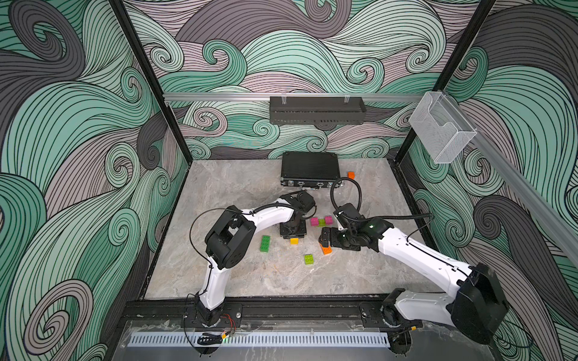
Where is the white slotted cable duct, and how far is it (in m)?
(315, 339), 0.711 m
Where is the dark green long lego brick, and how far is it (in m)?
(265, 242), 0.911 m
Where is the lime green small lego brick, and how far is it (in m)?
(308, 259), 0.863 m
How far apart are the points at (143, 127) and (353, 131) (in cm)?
96.2
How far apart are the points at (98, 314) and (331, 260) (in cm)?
78.8
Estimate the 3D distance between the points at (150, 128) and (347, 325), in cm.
106.1
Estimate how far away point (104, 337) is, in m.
0.68
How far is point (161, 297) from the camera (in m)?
0.79
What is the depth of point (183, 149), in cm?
119.1
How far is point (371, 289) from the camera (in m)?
0.81
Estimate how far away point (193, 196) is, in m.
1.08
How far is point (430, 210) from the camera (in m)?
1.01
